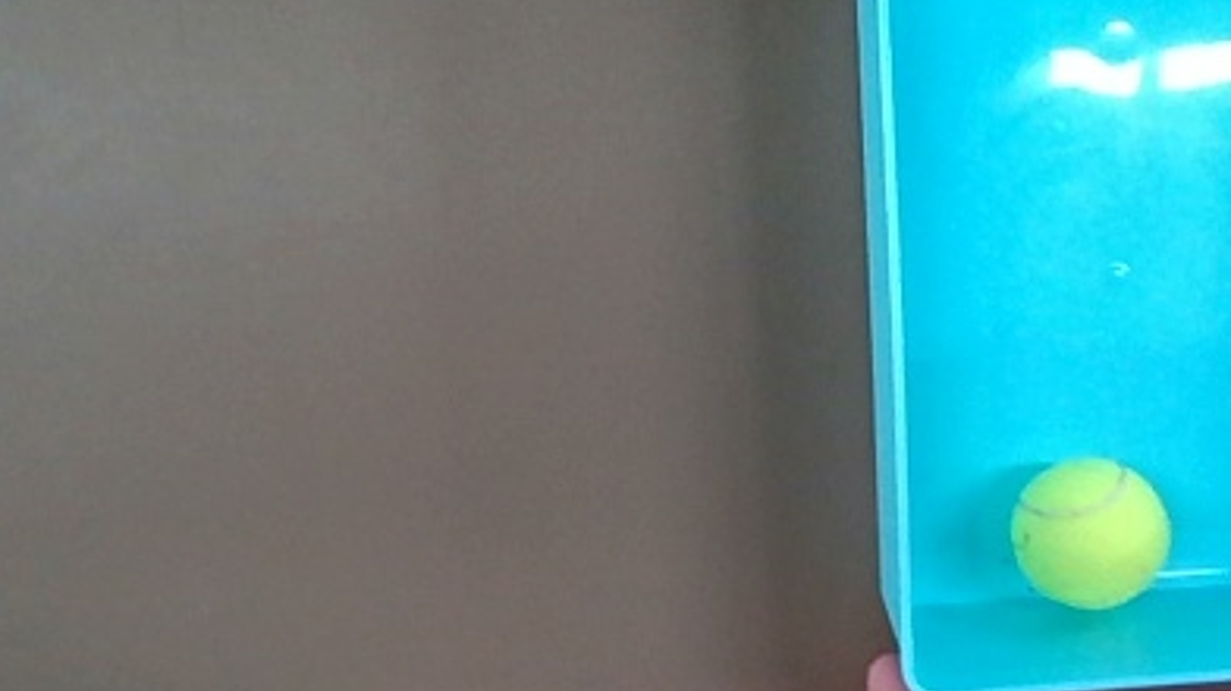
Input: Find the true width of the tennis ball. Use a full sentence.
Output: The real width of the tennis ball is roughly 0.067 m.
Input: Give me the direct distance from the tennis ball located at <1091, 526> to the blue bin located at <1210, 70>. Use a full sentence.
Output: Taking depth into account, the tennis ball located at <1091, 526> and the blue bin located at <1210, 70> are 0.209 m apart.
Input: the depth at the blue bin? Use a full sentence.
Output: Along the camera's viewing axis, the blue bin is 0.534 m out.
